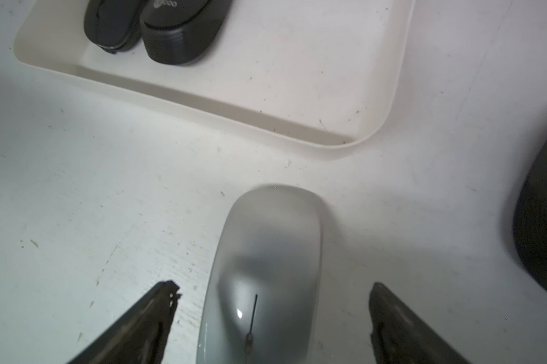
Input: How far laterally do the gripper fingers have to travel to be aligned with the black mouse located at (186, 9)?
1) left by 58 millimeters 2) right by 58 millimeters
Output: 1
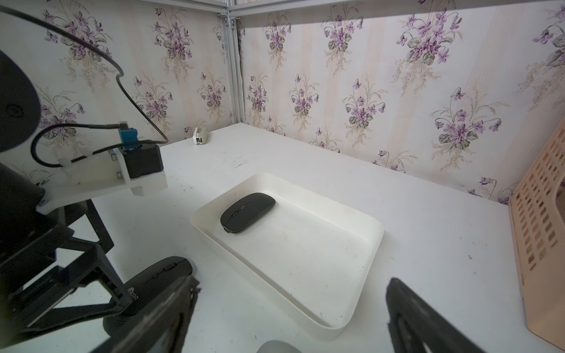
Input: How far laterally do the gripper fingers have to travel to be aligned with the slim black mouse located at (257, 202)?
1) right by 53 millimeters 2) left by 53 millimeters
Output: 2
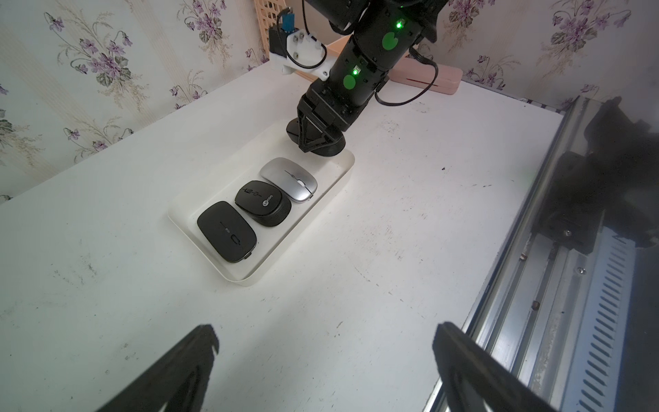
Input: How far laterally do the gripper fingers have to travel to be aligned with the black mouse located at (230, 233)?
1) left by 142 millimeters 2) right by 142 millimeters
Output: 1
